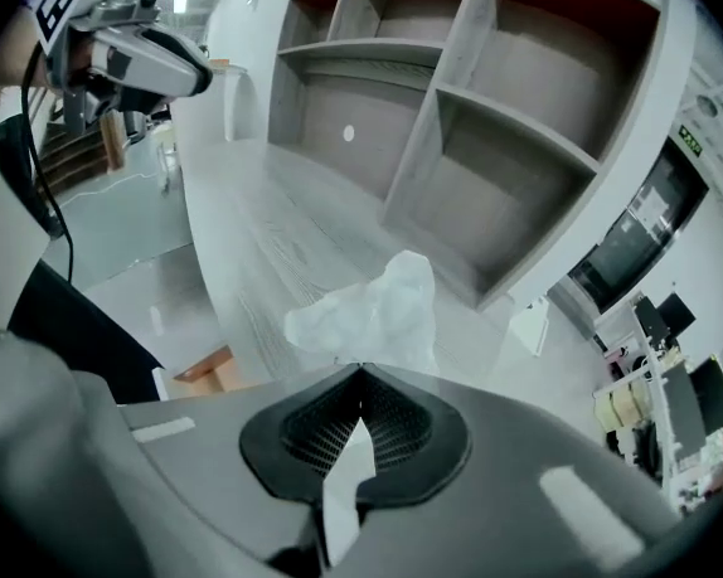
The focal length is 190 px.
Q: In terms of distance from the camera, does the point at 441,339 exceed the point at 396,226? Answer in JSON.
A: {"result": false}
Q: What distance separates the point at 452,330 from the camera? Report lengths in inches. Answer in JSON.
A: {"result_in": 10.3}
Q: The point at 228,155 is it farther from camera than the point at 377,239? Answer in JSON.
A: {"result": true}
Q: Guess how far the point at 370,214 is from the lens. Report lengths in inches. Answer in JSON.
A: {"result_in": 15.6}
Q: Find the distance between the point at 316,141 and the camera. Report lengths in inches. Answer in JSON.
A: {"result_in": 21.9}
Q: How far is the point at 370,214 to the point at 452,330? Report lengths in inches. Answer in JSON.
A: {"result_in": 11.2}
